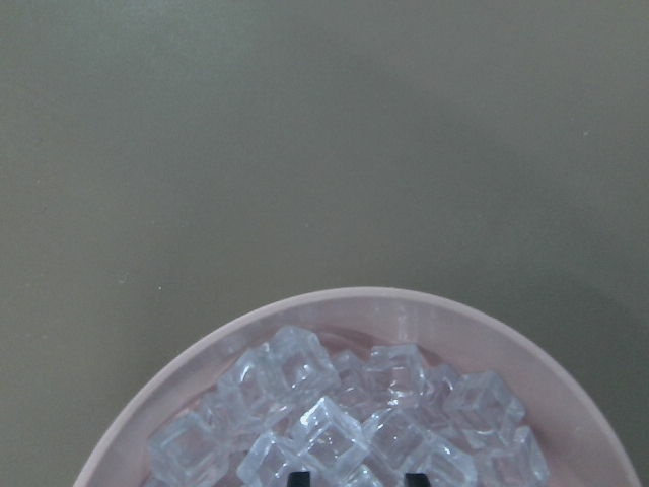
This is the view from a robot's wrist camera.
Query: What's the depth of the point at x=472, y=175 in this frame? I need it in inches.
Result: 11.2 inches
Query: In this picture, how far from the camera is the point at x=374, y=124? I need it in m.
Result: 0.284 metres
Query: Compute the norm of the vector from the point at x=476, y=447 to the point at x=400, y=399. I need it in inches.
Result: 1.4 inches
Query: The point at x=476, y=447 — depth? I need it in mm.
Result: 193 millimetres
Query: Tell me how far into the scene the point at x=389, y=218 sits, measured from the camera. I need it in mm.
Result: 272 millimetres
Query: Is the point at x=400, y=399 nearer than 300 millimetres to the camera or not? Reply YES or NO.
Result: YES
